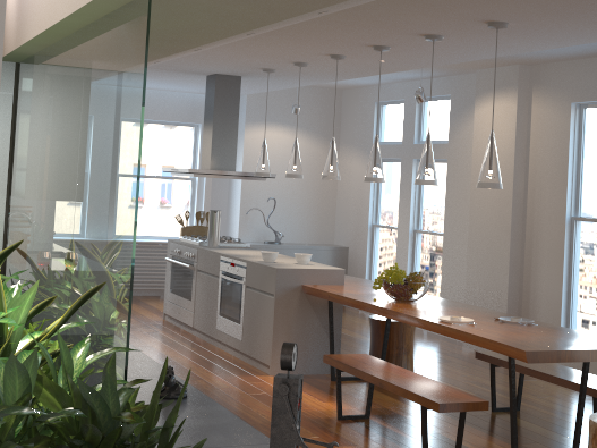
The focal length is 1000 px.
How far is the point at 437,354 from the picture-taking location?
368 inches

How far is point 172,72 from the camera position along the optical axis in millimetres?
9963

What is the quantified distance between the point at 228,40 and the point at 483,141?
13.6ft

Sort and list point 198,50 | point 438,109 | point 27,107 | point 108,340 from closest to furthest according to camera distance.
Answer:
point 108,340 < point 27,107 < point 198,50 < point 438,109

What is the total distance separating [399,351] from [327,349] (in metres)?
0.57

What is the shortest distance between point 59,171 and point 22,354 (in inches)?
85.7

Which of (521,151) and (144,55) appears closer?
(144,55)

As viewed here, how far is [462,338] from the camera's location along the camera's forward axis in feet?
19.4

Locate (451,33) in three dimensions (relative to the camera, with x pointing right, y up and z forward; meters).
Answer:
(0.99, 1.23, 6.41)

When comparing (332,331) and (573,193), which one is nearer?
(332,331)

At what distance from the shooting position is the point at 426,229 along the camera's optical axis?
36.3 ft

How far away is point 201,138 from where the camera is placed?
41.4 ft

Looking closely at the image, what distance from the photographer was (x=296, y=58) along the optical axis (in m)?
8.24

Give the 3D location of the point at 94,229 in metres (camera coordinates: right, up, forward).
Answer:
(-0.97, -0.02, 4.81)

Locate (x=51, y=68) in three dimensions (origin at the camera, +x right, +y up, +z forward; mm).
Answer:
(-1507, 948, 6100)

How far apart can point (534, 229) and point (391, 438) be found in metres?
3.56

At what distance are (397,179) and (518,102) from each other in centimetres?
271

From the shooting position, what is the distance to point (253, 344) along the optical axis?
27.0 ft

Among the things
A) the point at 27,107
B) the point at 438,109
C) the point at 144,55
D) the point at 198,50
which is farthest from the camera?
the point at 438,109

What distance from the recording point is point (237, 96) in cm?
998

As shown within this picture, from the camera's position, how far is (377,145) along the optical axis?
7240 mm

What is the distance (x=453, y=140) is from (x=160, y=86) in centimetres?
361

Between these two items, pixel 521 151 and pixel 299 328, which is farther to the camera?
pixel 521 151
